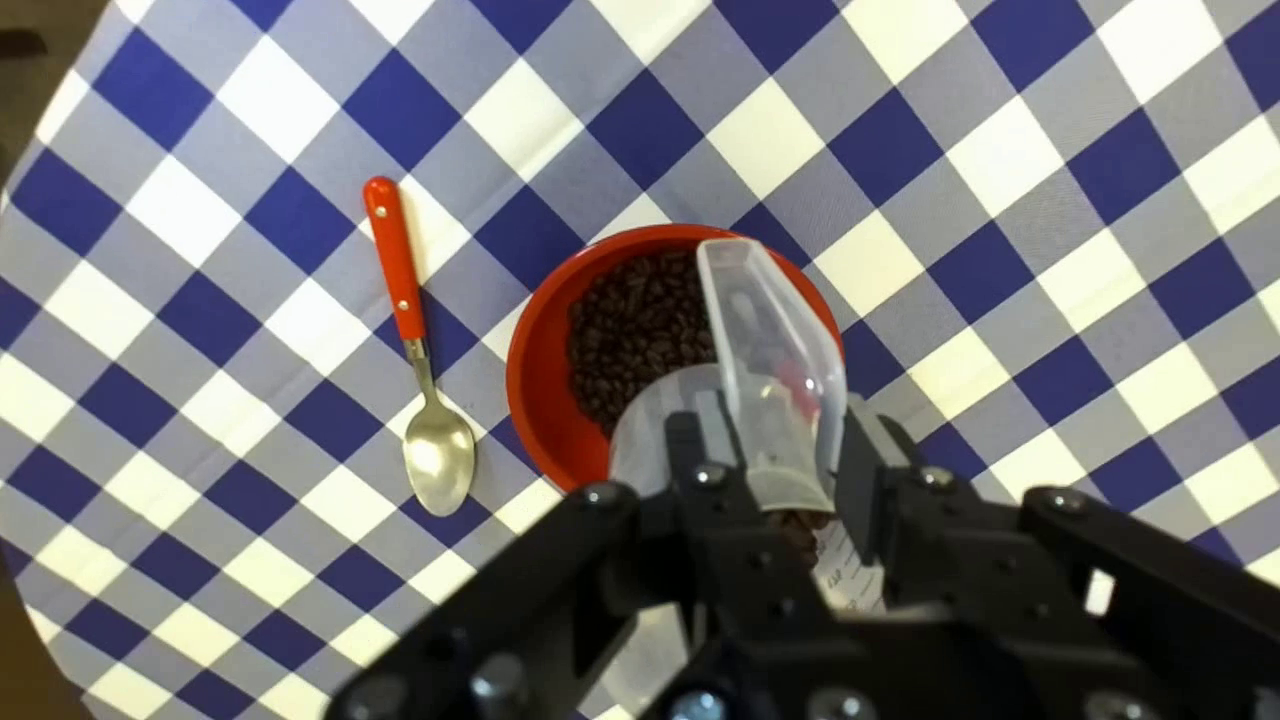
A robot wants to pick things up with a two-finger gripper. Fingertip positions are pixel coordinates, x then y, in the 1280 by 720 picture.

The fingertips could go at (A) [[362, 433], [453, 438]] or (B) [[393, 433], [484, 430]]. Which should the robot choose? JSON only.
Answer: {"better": "B", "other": "finger_hits_object"}

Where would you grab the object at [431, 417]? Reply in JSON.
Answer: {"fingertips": [[392, 453], [492, 454]]}

